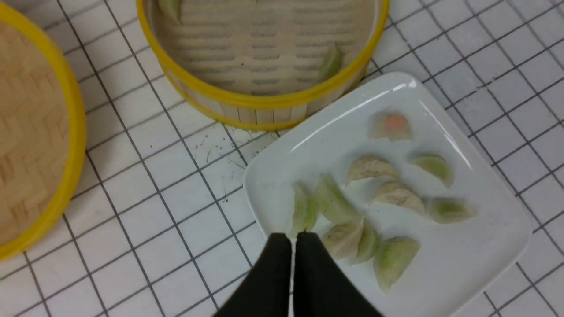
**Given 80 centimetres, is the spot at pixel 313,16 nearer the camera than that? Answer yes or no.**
yes

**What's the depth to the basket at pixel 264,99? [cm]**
37.3 centimetres.

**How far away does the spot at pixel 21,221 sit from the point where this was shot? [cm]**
About 38.8 centimetres.

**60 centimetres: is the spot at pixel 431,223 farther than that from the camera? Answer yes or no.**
no

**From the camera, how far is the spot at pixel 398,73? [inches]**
The spot at pixel 398,73 sits about 16.9 inches away.

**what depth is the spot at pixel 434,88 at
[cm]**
Roughly 46.1 centimetres from the viewpoint.

